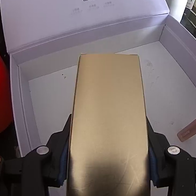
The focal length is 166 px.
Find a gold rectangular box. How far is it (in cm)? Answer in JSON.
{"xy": [108, 125], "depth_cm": 9.1}
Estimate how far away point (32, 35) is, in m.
0.170
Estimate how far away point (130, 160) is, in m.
0.080
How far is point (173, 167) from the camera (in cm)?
6.9
